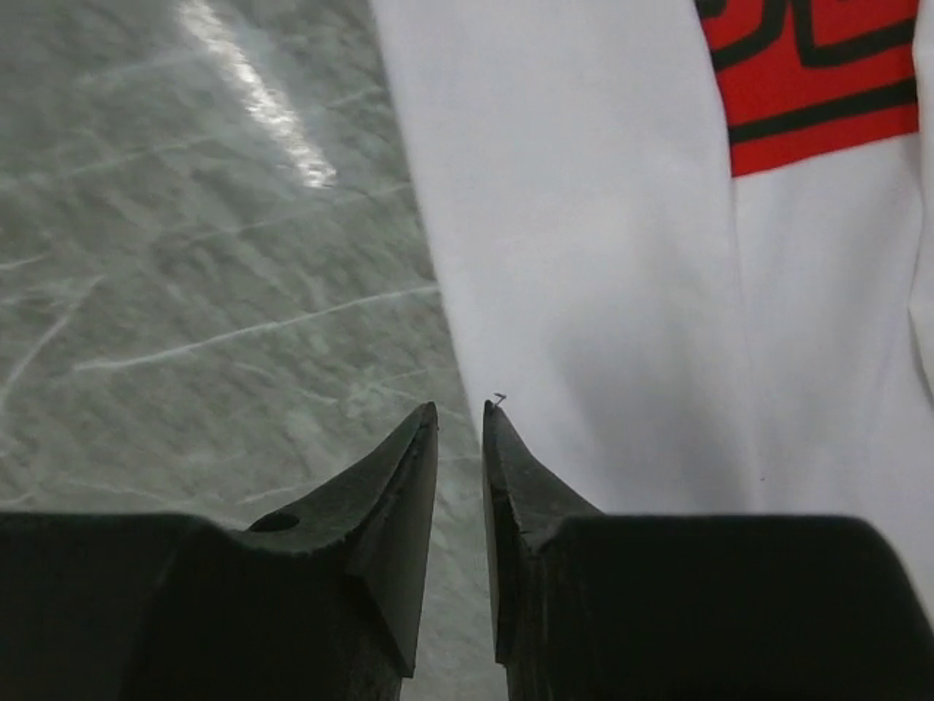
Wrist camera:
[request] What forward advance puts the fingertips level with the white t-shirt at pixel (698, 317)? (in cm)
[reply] 6.9 centimetres.
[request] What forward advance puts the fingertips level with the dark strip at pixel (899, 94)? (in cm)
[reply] 10.4 centimetres.
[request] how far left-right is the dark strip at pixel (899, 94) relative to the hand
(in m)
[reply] Right by 0.143 metres.
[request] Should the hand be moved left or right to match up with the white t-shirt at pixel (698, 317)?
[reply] Right.
